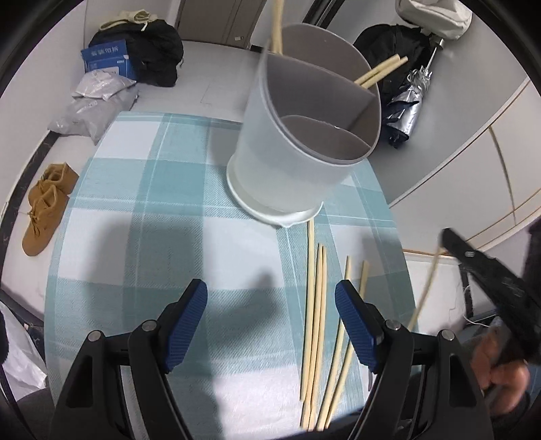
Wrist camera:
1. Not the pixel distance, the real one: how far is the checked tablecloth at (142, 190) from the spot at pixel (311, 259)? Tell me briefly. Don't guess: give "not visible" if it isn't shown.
Just about 189 millimeters.
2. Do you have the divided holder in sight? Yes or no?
Yes
